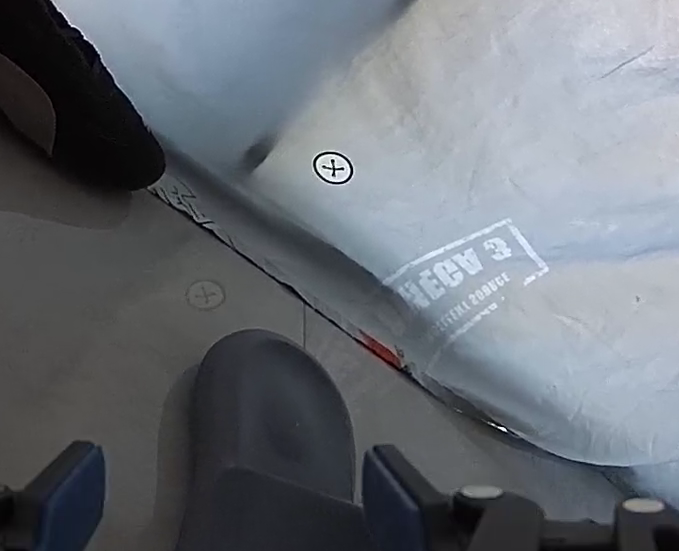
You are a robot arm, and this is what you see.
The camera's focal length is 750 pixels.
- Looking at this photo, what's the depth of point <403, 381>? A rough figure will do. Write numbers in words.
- fifty-seven centimetres
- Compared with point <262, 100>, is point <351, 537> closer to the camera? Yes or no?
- yes
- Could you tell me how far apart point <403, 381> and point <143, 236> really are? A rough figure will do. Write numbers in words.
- twenty-three centimetres
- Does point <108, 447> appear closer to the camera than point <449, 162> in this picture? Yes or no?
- yes
